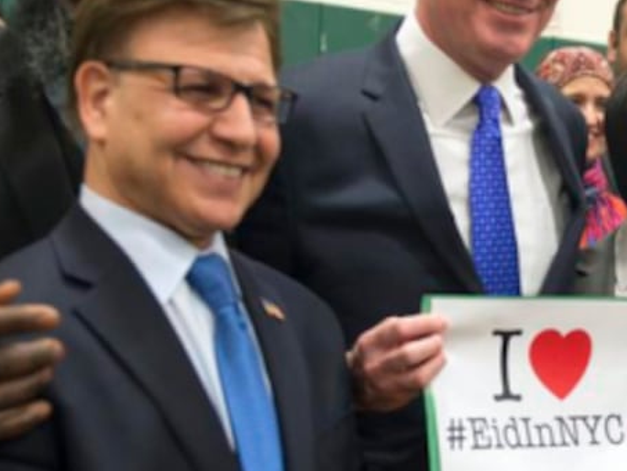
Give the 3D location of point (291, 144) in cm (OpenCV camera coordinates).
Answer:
(-4, -17, 213)

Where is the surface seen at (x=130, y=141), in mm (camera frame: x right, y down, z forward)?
(-239, -125, 1562)

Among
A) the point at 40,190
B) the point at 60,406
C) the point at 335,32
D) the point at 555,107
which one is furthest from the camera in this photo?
the point at 335,32

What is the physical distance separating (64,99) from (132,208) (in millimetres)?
418

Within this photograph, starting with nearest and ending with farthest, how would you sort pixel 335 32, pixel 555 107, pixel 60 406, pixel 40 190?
pixel 60 406, pixel 40 190, pixel 555 107, pixel 335 32

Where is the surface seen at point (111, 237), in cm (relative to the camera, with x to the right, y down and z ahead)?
(-27, 0, 157)

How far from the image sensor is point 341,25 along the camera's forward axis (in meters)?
5.15

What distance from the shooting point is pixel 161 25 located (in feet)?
5.20

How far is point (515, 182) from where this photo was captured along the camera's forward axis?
2214 millimetres

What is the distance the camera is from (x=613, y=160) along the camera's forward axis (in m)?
2.37

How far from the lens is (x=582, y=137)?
2.44m

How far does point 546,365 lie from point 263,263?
0.54 m

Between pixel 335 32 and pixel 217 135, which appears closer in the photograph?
pixel 217 135

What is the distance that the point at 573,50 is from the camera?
3804mm

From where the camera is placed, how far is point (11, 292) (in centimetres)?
134

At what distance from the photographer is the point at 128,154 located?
1568mm

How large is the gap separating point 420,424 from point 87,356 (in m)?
0.76

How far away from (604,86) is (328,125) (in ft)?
6.07

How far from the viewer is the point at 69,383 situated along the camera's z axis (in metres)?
1.45

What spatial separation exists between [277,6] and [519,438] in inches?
32.7

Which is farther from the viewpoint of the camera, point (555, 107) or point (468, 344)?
point (555, 107)

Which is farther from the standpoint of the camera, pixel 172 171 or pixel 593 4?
pixel 593 4

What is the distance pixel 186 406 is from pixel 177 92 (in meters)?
0.42
